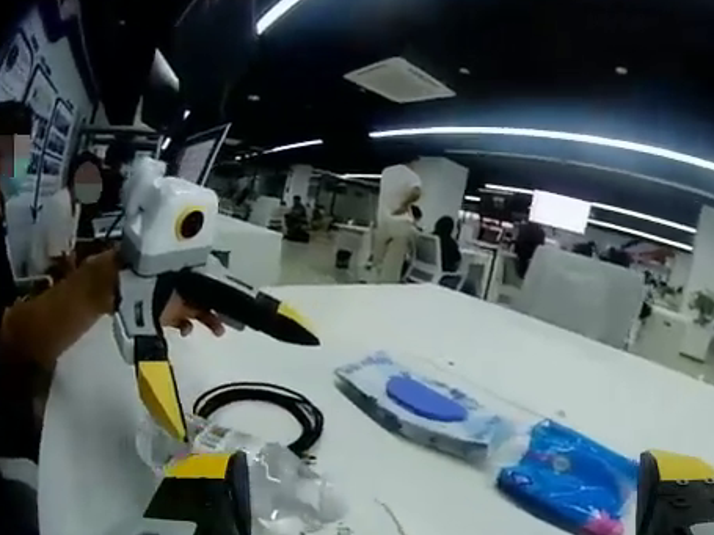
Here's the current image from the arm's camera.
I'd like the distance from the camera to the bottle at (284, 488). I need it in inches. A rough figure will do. 8
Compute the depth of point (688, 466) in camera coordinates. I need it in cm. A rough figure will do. 5
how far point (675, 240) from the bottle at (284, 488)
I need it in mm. 5728
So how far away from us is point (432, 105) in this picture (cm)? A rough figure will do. 371
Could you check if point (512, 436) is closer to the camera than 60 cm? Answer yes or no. Yes.
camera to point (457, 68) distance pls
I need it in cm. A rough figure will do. 281
